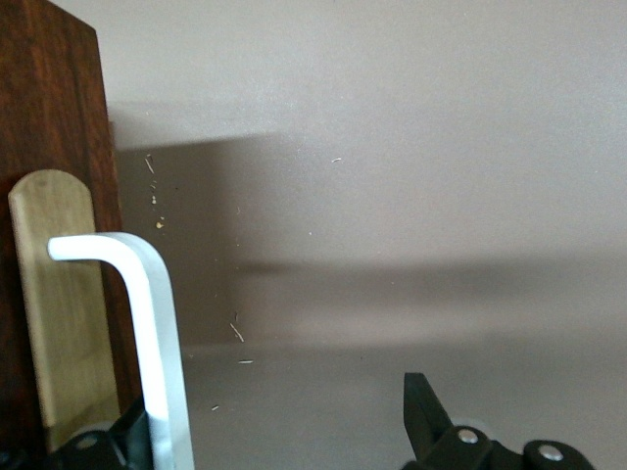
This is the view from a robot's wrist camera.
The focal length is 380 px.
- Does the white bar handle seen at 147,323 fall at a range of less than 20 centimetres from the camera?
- yep
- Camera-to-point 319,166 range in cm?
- 27.4 centimetres
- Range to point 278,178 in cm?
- 27.8 centimetres
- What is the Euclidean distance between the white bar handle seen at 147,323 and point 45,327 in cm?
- 3.5 centimetres
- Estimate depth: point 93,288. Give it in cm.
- 13.5 centimetres
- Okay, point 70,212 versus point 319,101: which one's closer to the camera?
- point 70,212
